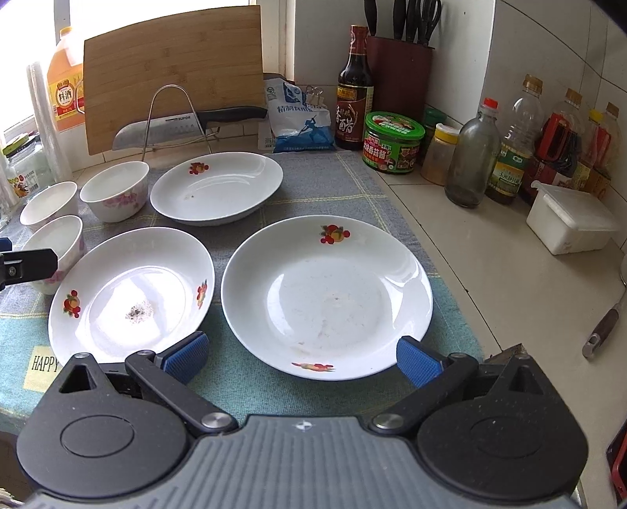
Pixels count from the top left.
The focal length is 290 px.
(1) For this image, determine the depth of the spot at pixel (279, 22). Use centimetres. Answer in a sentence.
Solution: The z-distance from the camera to the spot at pixel (279, 22) is 47.3 centimetres.
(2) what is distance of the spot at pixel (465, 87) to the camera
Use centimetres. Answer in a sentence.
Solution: From the viewpoint of this photo, the spot at pixel (465, 87) is 35.9 centimetres away.
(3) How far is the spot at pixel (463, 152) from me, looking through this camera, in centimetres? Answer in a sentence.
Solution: Along the camera's viewing axis, the spot at pixel (463, 152) is 35.5 centimetres out.
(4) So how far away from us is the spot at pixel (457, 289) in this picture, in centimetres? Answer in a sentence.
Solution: The camera sees the spot at pixel (457, 289) at a depth of 28.1 centimetres.
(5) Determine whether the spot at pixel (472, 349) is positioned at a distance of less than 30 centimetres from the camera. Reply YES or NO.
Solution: YES.
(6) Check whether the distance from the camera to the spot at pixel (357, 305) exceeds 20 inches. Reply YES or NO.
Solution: NO.
